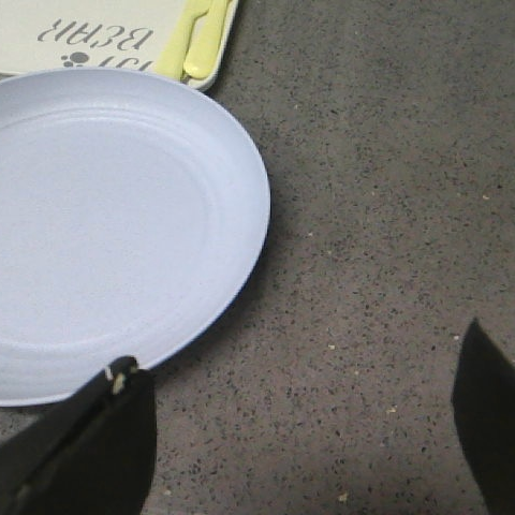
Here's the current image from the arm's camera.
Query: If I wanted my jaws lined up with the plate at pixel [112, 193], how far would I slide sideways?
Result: 11.6cm to the left
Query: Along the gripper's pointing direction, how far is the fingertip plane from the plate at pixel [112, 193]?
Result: 22.2cm
